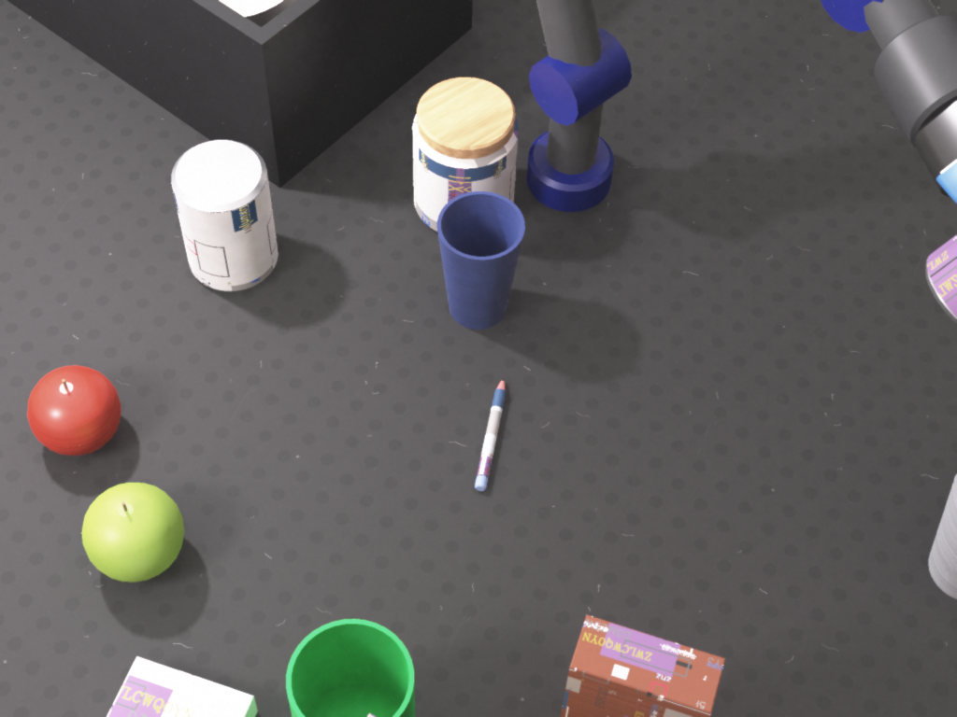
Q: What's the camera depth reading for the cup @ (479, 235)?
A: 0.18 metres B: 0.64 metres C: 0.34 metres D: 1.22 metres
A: D
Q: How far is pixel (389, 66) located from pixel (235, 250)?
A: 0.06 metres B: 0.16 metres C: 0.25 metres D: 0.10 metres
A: C
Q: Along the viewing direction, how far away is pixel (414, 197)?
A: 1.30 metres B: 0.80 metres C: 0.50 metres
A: A
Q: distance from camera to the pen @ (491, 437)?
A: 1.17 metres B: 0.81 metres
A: A
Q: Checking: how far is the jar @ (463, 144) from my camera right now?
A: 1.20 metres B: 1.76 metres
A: A
